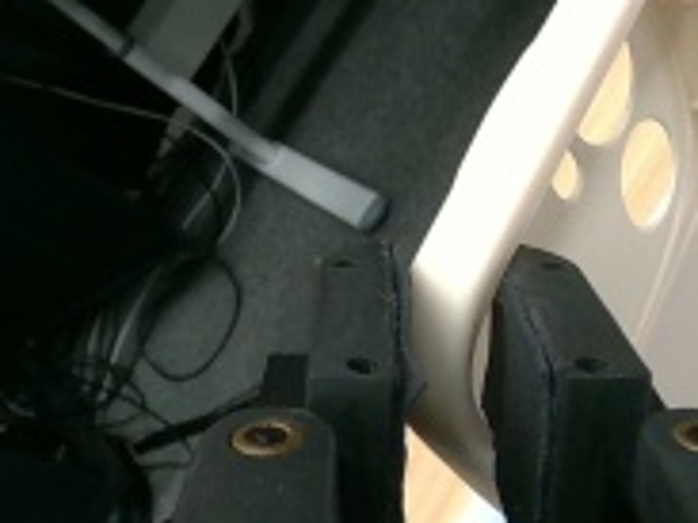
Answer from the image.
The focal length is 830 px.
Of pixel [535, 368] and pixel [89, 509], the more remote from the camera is pixel [89, 509].
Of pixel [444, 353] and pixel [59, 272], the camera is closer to pixel [444, 353].
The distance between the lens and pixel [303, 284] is 1.47 metres.
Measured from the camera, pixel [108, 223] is 1.63 metres away.
